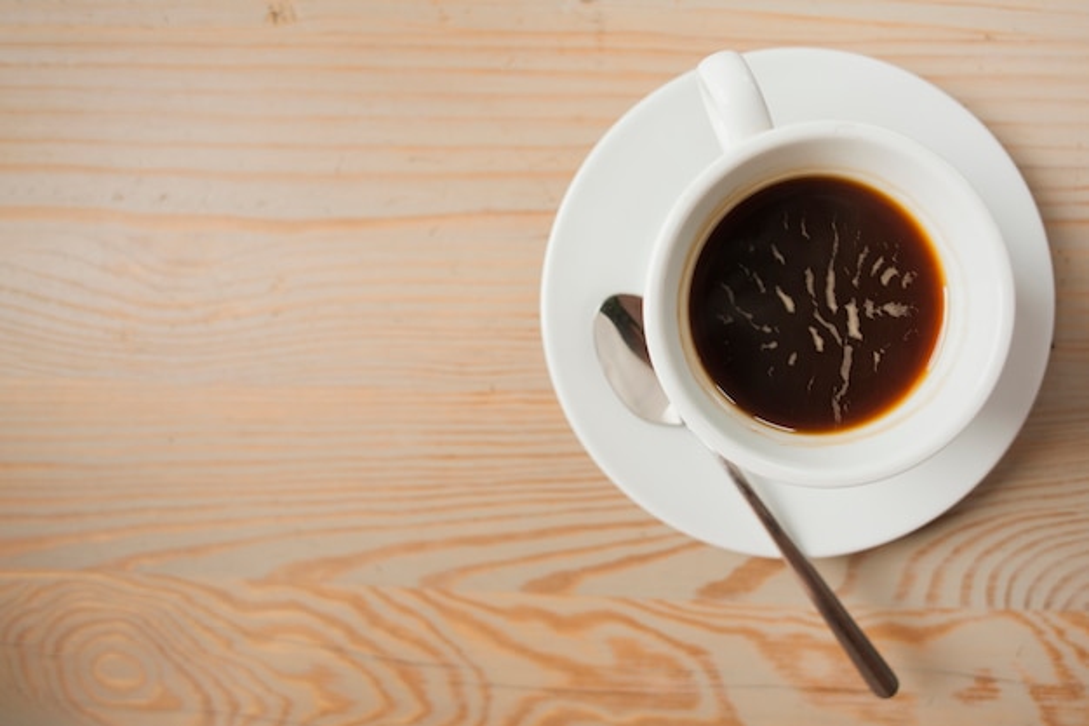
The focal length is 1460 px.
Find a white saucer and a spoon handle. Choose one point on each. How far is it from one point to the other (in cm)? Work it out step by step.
White saucer: pixel (621, 258), depth: about 43.1 cm
Spoon handle: pixel (823, 598), depth: about 42.9 cm
Gap across the image: about 11.6 cm
Depth gap = 43.1 - 42.9 = 0.2 cm
Distance = sqrt(gap across the image^2 + depth gap^2) = sqrt(11.6^2 + 0.2^2) = 11.6 cm
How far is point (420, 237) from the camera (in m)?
0.466
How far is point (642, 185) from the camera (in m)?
0.429
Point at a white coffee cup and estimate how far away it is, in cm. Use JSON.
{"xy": [919, 199], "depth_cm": 40.0}
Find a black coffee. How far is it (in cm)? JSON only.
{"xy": [816, 303], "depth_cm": 41.0}
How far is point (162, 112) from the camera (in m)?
0.477
